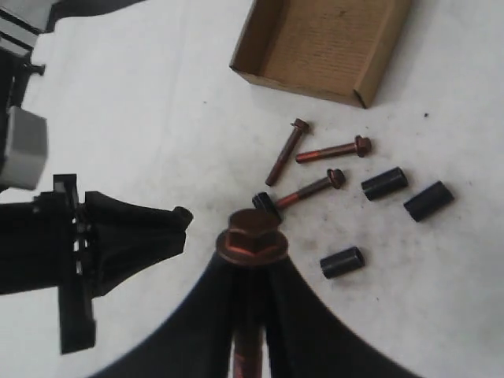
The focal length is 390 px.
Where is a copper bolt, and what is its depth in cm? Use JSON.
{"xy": [361, 147], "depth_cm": 33.9}
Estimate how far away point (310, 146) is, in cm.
38.4
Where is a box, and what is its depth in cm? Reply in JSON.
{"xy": [323, 49], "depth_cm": 40.0}
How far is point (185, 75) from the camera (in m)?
0.509
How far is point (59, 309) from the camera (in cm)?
24.9
